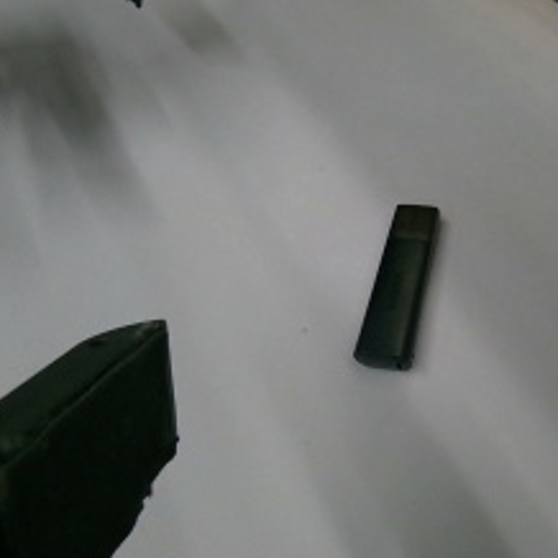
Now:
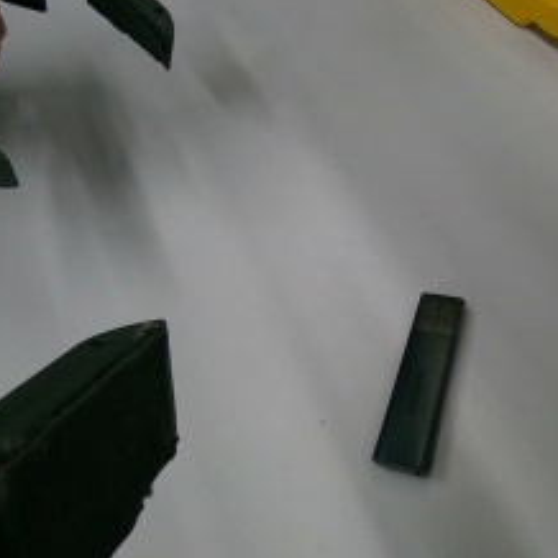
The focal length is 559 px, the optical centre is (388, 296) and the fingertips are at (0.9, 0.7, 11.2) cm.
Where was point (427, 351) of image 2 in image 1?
[403, 254]
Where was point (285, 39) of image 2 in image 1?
out of view
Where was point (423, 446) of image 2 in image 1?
[402, 339]
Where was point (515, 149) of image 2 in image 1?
[484, 76]
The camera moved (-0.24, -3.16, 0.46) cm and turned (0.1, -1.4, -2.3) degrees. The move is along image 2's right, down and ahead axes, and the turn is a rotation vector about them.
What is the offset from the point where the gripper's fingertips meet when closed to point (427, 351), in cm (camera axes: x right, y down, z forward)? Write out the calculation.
In image 1: (403, 254)
Lens distortion: small
Corrected for the turn = (403, 254) rotated by (-0.1, 1.4, 2.3) degrees = (418, 256)
Shift in y = 256 - 351 = -95 px
Pixels from centre = 256 - 296 = -40 px
Depth = (focal length × move down - pixels from centre × move ahead) / shift = (559 × (-3.16) - (-40) × 0.46) / (-95) = (-1766.44 - (-18.4)) / (-95) = -1748.04 / (-95) = 18.4 cm
Right of the camera = (x - centre x) × depth / focal length = (427 - 388) × 18.4 / 559 = 1.3 cm
Down from the camera = (y - centre y) × depth / focal length = (351 - 296) × 18.4 / 559 = 1.8 cm
Offset = (right, down, depth) - fingertips = (1.3, 1.8, 18.4) - (0.9, 0.7, 11.2) = (0.4, 1.1, 7.2) cm
Between the fingers? no
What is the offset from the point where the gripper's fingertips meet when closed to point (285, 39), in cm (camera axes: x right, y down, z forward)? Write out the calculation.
In image 1: out of view, so can't triangulate
Estimated depth ≈ 30.6 cm
Right of the camera = (x - centre x) × depth / focal length = (285 - 388) × 30.6 / 559 = -5.6 cm
Down from the camera = (y - centre y) × depth / focal length = (39 - 296) × 30.6 / 559 = -14.1 cm
Offset = (right, down, depth) - fingertips = (-5.6, -14.1, 30.6) - (0.9, 0.7, 11.2) = (-6.5, -14.8, 19.4) cm
Between the fingers? no
